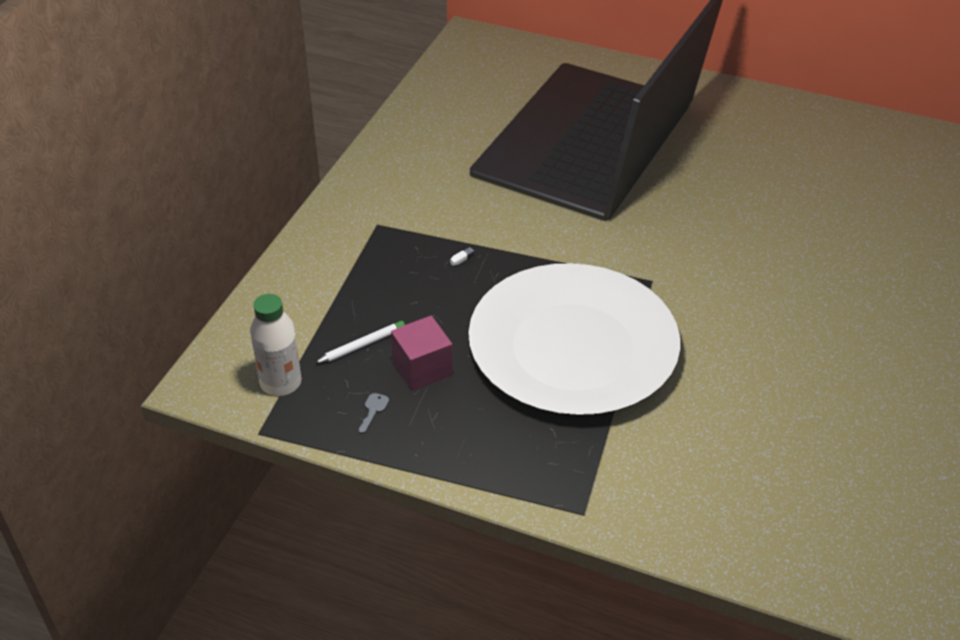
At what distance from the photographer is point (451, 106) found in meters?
1.699

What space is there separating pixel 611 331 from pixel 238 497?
1.183m

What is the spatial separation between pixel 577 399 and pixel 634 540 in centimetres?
18.2

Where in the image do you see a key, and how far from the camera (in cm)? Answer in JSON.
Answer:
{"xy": [373, 408], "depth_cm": 128.0}

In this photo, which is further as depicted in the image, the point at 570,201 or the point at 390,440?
the point at 570,201

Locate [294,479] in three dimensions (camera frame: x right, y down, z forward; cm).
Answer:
(-37.9, 32.6, 239.9)

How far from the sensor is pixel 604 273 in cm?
141.1

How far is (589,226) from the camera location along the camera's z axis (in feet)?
4.952

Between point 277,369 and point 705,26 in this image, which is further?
point 705,26

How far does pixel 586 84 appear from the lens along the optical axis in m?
1.720

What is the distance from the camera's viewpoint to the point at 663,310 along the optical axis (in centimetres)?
136.5

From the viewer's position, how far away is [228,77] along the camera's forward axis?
1847 mm

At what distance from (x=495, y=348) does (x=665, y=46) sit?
67.8 centimetres

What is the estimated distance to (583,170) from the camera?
1573 millimetres

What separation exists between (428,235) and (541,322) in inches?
8.32

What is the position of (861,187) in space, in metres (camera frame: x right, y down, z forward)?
(0.511, -0.177, 1.571)

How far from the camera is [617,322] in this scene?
4.515ft

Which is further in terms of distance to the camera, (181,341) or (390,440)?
(181,341)

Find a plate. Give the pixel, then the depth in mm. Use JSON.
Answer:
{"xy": [574, 338], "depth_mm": 1357}
